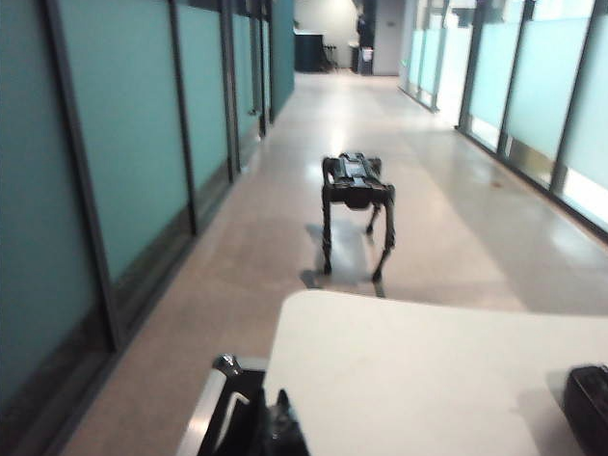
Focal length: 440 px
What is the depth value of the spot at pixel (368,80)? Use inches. 307.1 in.
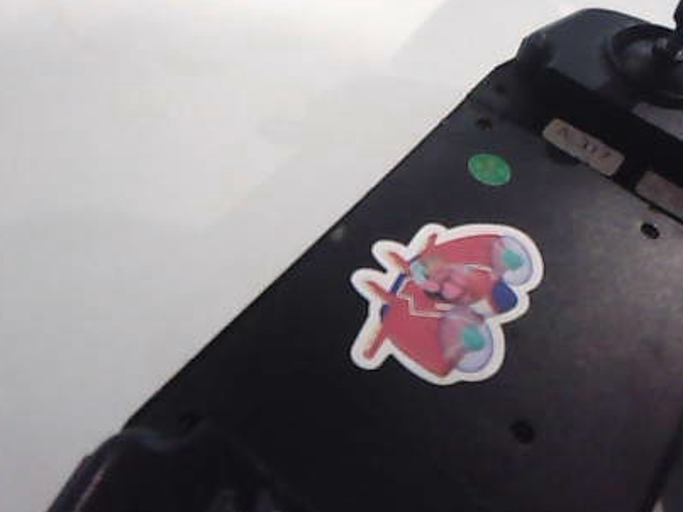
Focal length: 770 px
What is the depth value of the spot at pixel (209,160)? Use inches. 7.6 in.
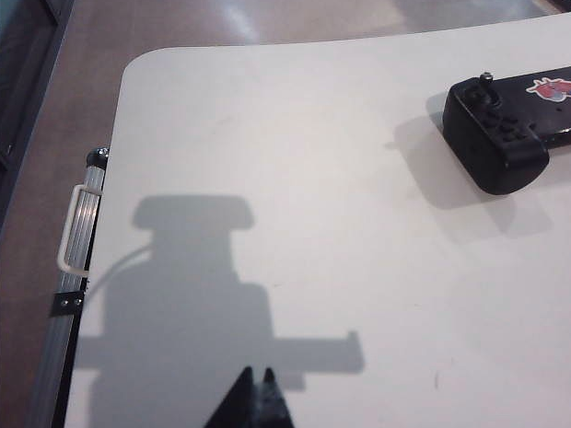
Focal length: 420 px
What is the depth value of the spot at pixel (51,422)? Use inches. 15.2 in.
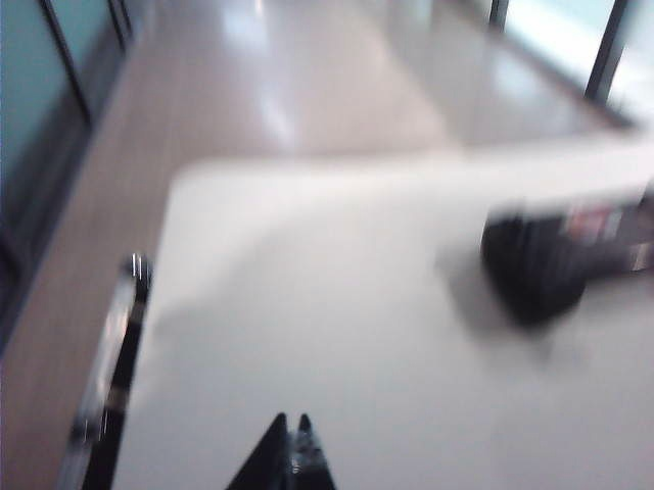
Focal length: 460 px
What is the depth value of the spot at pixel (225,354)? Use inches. 14.2 in.
